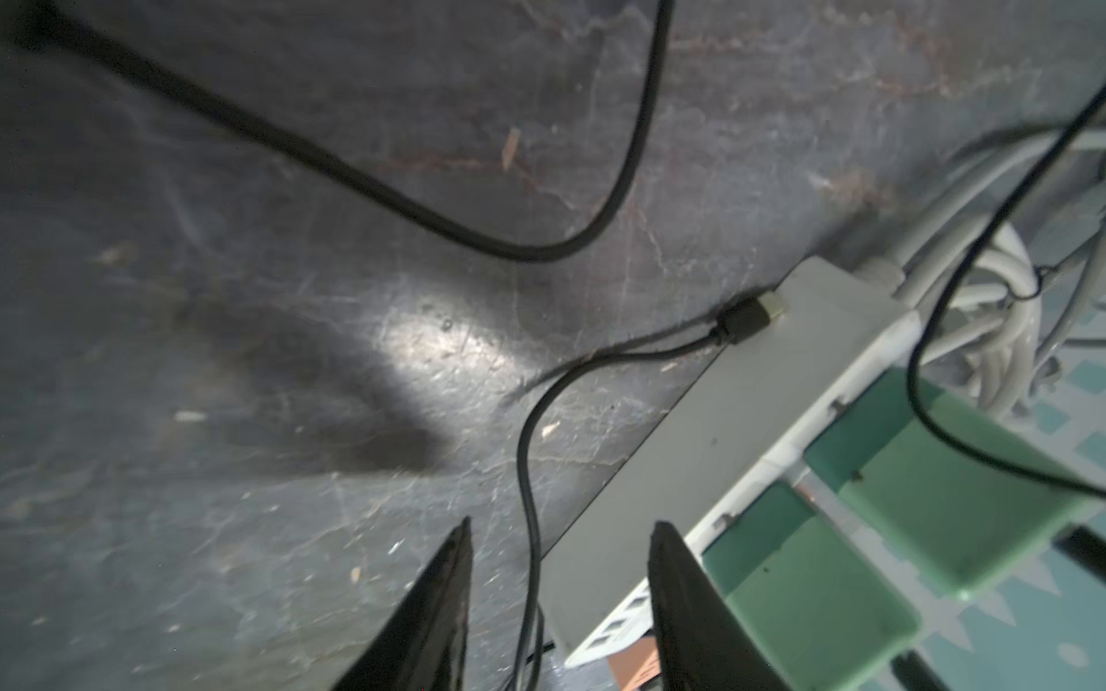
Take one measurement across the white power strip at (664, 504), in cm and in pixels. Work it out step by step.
Physical size ≈ 15.0 cm
Opposite edges: (550, 626), (872, 285)
Size in pixels = √((872 − 550)² + (626 − 285)²) = 469 px
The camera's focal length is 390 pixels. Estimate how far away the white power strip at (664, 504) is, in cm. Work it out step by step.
Distance from the camera = focal length × physical size ÷ size in pixels = 390 × 15.0 ÷ 469 = 12.5 cm
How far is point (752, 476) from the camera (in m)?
0.119
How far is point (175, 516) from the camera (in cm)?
7.4
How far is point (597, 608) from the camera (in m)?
0.134
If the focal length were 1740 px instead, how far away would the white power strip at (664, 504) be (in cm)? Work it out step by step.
Distance from the camera = focal length × physical size ÷ size in pixels = 1740 × 15.0 ÷ 469 = 55.7 cm
